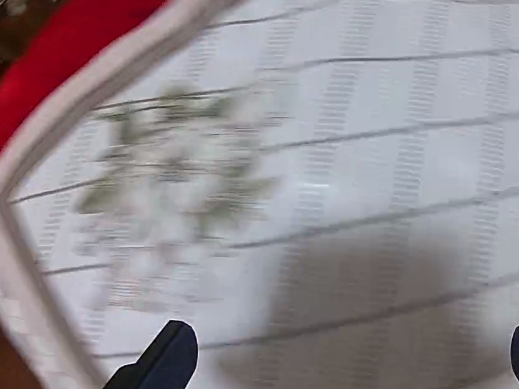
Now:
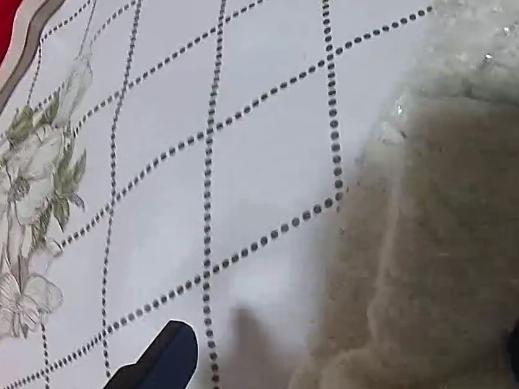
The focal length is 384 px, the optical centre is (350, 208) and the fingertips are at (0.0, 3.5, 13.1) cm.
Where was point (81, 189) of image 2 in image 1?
[268, 206]
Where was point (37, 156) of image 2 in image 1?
[205, 147]
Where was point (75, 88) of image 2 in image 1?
[266, 104]
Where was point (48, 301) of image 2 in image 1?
[202, 292]
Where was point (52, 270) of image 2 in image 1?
[214, 266]
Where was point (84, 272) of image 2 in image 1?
[257, 281]
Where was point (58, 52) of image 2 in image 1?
[239, 50]
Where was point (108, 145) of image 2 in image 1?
[304, 179]
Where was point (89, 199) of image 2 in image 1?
[277, 219]
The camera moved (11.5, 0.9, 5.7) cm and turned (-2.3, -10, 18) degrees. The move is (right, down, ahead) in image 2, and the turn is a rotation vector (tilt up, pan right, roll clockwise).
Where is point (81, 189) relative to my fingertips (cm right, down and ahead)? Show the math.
Same point in image 1: (268, 206)
Lens distortion: too large to triangulate
Depth ≈ 14.4 cm
Right of the camera ≈ -12.3 cm
Down from the camera ≈ -0.9 cm
From the fingertips = (right, down, depth) - fingertips = (-12.3, -0.9, 14.4) - (0.0, 3.5, 13.1) = (-12.3, -4.4, 1.3) cm
Is that point where the fingertips would close? no
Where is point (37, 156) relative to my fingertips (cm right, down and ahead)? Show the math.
Same point in image 1: (205, 147)
Lens distortion: too large to triangulate
Depth ≈ 15.6 cm
Right of the camera ≈ -17.0 cm
Down from the camera ≈ -2.9 cm
From the fingertips = (right, down, depth) - fingertips = (-17.0, -2.9, 15.6) - (0.0, 3.5, 13.1) = (-17.0, -6.4, 2.5) cm
Is that point where the fingertips would close? no
